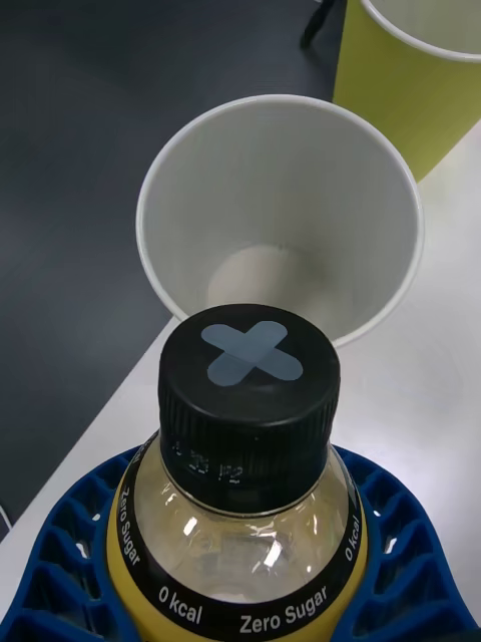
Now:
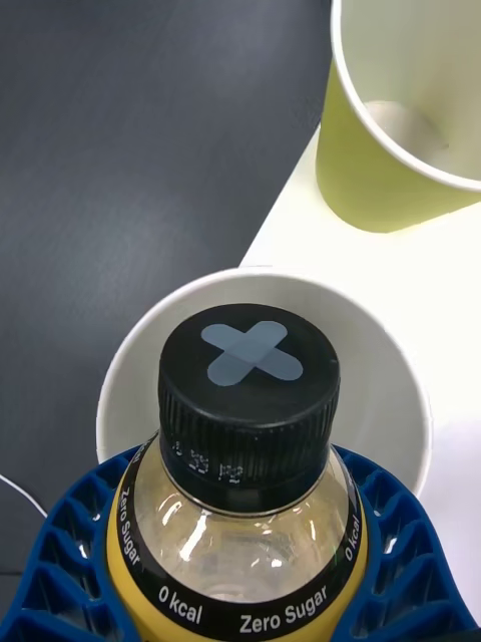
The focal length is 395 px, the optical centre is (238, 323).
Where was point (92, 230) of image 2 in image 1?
[116, 251]
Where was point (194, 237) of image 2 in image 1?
hidden
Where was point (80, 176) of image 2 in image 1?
[113, 205]
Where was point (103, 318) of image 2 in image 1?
[113, 331]
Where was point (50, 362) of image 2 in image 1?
[53, 369]
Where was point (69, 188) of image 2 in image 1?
[102, 214]
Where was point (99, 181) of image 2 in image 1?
[129, 211]
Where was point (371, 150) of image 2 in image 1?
[374, 44]
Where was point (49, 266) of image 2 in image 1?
[70, 279]
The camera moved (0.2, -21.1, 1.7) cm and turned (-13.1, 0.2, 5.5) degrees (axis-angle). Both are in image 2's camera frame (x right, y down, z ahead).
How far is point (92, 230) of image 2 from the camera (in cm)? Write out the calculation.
In image 1: (116, 251)
Lens distortion: small
With the camera's turn undone = (116, 251) rotated by (13.1, -0.2, -5.5) degrees = (95, 165)
Shift in y = 165 − 230 = -65 px
Pixels from centre = 165 − 323 = -158 px
Depth = (focal length × move down − pixels from centre × move ahead) ÷ shift = (395 × (-21.1) − (-158) × 1.7) ÷ (-65) = (-8334.5 − (-268.6)) ÷ (-65) = -8065.9 ÷ (-65) = 124.1 cm
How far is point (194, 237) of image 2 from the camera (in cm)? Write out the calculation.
In image 1: hidden, so can't triangulate
Depth by eye ≈ 124.7 cm
